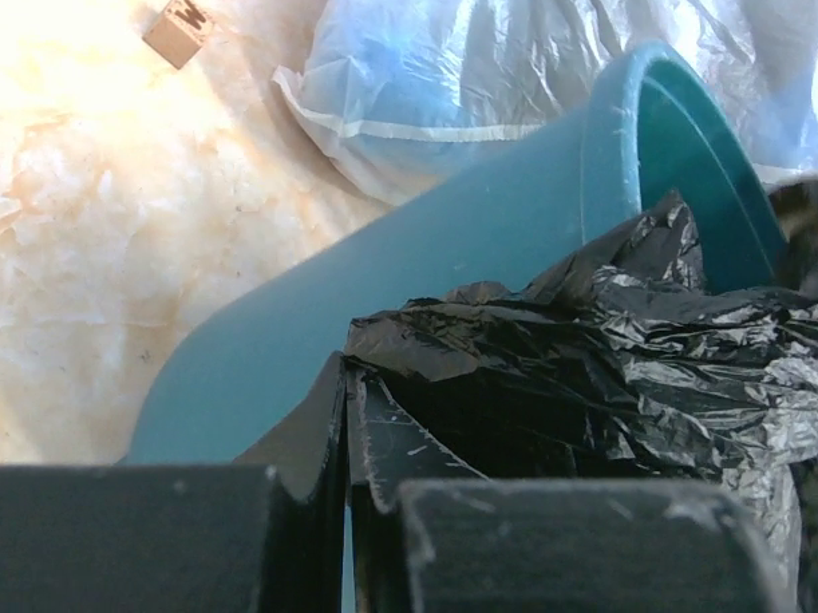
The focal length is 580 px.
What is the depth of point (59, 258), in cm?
30.3
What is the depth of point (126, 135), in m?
0.352
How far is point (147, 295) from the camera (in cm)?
33.5
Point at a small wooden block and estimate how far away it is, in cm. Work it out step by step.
Pixel: (176, 36)
Opposite edges: (160, 53), (198, 8)
Span in the image = sqrt((198 - 160)^2 + (53 - 8)^2) = 59 px
Physical span: about 3.8 cm
Distance = focal length * physical span / span in the image = 580 * 3.8 / 59 = 37.4 cm
